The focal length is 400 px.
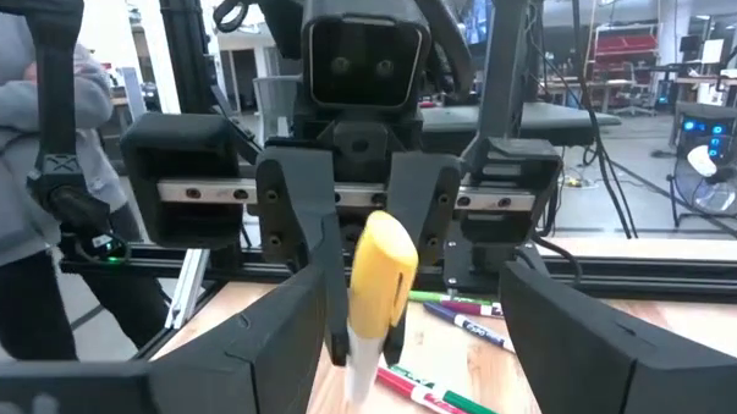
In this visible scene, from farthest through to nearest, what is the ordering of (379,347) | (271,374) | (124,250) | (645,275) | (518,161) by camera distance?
1. (124,250)
2. (645,275)
3. (518,161)
4. (379,347)
5. (271,374)

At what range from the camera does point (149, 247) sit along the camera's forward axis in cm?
63.3

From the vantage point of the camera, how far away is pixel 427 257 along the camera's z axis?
17.5 centimetres

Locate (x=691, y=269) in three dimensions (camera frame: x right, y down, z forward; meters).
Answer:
(0.397, 0.077, 0.476)

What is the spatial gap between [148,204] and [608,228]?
2.906 meters

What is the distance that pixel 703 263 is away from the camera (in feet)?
1.580

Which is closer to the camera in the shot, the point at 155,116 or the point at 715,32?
the point at 155,116

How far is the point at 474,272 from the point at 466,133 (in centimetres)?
45.8

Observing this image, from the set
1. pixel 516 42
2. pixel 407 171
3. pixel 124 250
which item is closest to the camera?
pixel 407 171

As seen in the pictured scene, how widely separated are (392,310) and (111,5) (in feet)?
14.153

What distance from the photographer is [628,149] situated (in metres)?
3.791

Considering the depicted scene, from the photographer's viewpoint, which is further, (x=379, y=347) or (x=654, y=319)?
(x=654, y=319)

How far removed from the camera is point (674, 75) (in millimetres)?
3775

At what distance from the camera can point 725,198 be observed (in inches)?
99.39

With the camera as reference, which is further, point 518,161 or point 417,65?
point 518,161

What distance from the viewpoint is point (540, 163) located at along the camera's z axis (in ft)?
0.591

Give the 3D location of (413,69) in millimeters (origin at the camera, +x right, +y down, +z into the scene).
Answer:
(19, -57, 164)

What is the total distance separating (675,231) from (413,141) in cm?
299.9

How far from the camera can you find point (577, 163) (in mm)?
3744

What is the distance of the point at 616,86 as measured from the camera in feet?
13.102

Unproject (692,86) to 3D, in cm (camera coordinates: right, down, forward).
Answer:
(311.4, -116.4, 371.8)

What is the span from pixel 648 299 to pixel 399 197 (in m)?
0.443

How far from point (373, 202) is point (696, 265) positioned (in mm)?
505
